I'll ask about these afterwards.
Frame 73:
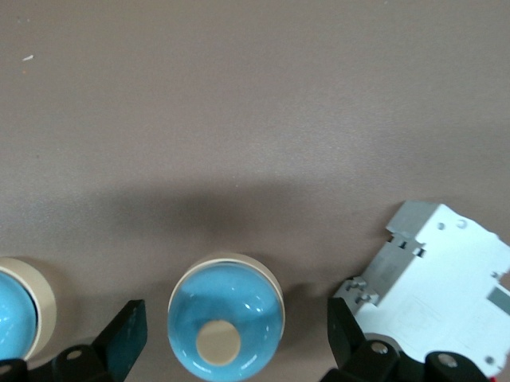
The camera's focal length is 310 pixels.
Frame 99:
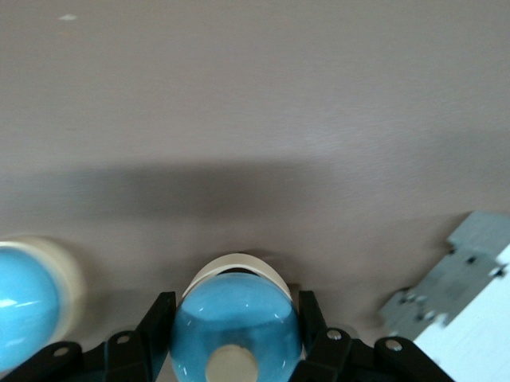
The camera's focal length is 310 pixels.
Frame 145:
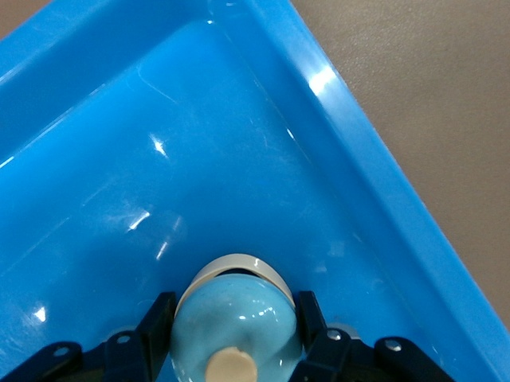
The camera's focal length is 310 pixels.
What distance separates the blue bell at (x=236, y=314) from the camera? 4.8 in or so.
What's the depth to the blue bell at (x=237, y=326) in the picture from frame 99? The blue bell at (x=237, y=326) in the picture from frame 99 sits about 4.6 in away.
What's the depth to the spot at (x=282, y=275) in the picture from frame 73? That's 6.8 in.
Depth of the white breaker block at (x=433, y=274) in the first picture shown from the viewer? 5.4 in or so.
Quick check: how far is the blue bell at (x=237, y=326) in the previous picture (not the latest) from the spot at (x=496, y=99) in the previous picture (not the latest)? My estimate is 6.3 in.
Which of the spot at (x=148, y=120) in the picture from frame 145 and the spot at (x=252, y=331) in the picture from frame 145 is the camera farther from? My answer is the spot at (x=148, y=120) in the picture from frame 145.
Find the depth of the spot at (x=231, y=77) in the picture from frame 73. 6.7 in from the camera.
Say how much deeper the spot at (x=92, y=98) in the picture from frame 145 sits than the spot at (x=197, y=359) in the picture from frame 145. Roughly 1.4 in farther from the camera.
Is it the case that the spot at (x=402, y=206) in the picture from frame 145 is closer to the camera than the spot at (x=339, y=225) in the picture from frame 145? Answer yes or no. Yes
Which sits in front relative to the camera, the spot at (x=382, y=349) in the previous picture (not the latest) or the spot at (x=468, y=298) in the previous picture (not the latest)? The spot at (x=382, y=349) in the previous picture (not the latest) is closer.
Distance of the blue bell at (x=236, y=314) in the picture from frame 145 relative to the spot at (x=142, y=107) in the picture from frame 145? Looks like 4.2 in.
